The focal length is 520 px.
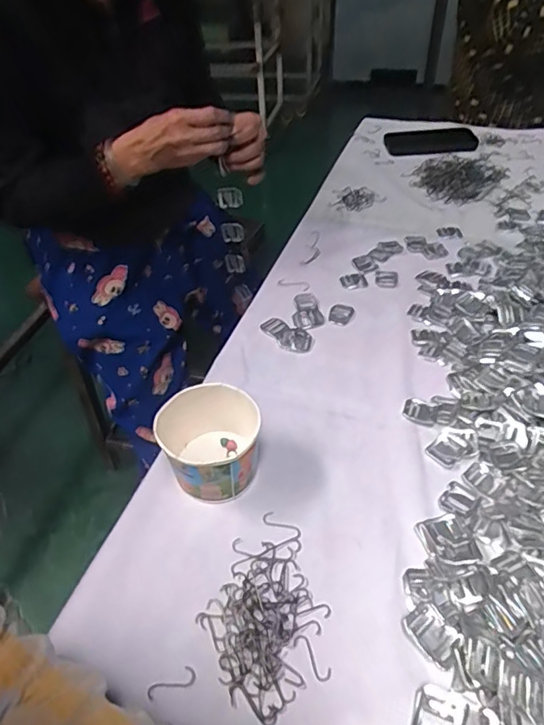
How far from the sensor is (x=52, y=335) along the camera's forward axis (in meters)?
1.605

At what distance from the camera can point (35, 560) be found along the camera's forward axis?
1.315 m

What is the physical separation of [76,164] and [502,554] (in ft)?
2.081

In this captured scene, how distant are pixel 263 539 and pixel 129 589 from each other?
119 millimetres

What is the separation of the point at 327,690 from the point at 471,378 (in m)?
0.339

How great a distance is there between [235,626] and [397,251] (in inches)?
21.89

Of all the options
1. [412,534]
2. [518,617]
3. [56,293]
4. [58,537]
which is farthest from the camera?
[58,537]

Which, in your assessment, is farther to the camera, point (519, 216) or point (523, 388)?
point (519, 216)

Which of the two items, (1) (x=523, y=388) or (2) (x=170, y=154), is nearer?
(1) (x=523, y=388)

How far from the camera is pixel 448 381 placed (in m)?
0.575

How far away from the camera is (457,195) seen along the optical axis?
2.861 feet

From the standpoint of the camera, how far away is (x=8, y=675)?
294 millimetres

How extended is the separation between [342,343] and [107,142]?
38.8 centimetres

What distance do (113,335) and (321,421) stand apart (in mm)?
446

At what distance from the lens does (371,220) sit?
84.0cm

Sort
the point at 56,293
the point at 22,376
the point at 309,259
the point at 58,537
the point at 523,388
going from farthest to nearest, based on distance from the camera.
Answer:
1. the point at 22,376
2. the point at 58,537
3. the point at 56,293
4. the point at 309,259
5. the point at 523,388

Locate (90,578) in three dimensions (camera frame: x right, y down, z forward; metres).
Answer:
(-0.152, 0.181, 0.433)

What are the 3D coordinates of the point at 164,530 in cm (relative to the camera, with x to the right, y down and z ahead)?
(-9.6, 15.0, 46.3)

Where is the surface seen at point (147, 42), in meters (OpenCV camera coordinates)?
(-0.191, -0.490, 0.791)

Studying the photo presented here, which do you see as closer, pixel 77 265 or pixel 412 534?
pixel 412 534

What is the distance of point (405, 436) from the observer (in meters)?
0.533

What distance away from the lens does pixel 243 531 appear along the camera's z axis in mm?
463

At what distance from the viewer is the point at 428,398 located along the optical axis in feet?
1.840
